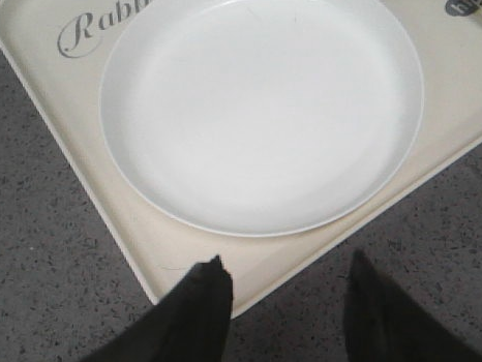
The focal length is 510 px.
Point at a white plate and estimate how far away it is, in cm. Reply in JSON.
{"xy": [262, 94], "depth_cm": 31.0}
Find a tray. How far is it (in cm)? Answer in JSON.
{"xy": [57, 24], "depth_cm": 34.0}
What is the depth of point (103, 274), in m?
0.270
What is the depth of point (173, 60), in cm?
32.2
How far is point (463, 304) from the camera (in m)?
0.259
